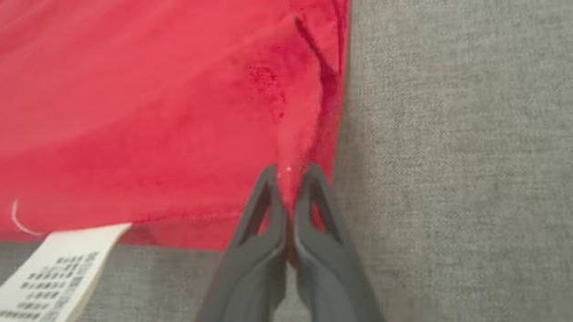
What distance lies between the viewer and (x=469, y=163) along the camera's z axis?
0.12 metres

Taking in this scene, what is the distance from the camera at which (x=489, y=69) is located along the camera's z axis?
0.442 ft

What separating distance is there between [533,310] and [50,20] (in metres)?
0.27

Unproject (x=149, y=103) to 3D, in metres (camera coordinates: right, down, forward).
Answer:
(-0.052, -0.022, 0.172)

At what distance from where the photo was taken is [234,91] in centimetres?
16.1

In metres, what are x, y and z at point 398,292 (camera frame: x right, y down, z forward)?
(0.029, 0.034, 0.114)

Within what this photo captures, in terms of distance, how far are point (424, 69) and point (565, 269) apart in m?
0.07

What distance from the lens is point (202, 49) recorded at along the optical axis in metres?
0.18

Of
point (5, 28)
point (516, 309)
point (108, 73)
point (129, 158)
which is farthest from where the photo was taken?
point (5, 28)

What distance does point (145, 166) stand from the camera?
15.9cm

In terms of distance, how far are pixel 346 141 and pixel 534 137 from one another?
5.4 centimetres

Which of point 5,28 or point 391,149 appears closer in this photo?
point 391,149

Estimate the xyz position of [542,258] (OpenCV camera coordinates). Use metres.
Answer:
(0.063, 0.024, 0.105)

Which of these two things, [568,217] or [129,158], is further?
[129,158]

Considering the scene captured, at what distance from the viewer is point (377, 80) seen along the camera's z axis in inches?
5.84

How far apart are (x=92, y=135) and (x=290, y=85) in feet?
0.26

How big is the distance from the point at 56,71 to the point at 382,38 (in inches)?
6.19

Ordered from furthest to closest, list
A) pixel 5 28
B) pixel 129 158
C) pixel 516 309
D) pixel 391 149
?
pixel 5 28, pixel 129 158, pixel 391 149, pixel 516 309

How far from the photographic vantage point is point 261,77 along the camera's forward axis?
16.1 centimetres

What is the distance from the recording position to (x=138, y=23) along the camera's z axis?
21.4 centimetres

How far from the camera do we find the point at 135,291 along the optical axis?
0.14 metres

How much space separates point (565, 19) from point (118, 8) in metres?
0.20

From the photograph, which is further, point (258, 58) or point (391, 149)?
point (258, 58)
